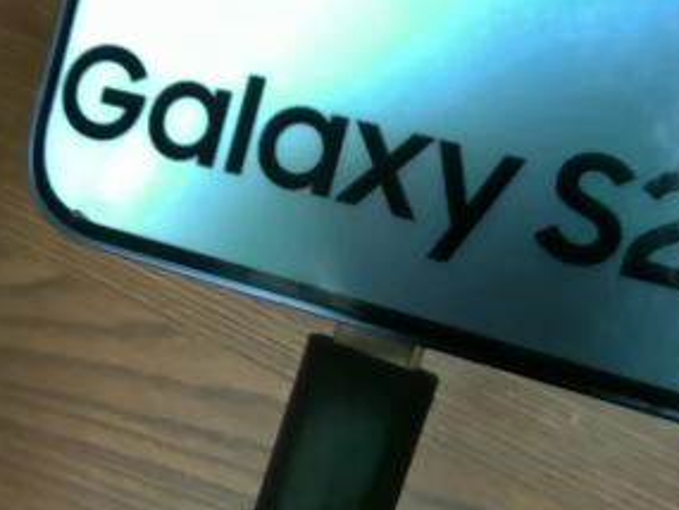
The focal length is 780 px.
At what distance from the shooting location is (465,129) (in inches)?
2.55

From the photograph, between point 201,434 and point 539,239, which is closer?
point 539,239

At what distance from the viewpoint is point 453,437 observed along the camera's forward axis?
0.27 meters

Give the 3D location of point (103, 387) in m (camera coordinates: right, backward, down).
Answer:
(-0.093, -0.297, 0.052)

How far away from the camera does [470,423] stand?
26.7 centimetres

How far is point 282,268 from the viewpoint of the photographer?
6.7cm

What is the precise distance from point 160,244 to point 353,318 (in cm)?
1.9

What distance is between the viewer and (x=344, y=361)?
7.7 cm

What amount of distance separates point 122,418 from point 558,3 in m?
0.27

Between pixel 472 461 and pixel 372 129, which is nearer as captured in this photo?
pixel 372 129

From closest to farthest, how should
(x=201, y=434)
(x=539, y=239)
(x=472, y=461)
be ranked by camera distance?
(x=539, y=239) → (x=472, y=461) → (x=201, y=434)

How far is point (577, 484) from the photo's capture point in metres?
0.26

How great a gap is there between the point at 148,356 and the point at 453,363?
11.6 cm

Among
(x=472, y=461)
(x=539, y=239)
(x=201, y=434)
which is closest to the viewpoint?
(x=539, y=239)

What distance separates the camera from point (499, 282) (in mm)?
64

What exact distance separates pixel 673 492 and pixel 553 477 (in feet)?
0.12

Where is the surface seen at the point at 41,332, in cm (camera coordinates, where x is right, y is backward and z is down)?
(-12.1, -30.4, 3.1)

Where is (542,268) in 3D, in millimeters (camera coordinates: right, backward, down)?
(16, -63, 1)

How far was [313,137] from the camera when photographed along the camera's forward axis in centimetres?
6.7

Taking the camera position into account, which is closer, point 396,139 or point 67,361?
point 396,139

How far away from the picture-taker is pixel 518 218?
63 mm

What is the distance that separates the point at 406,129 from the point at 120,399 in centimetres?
25.6

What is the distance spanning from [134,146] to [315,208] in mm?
18
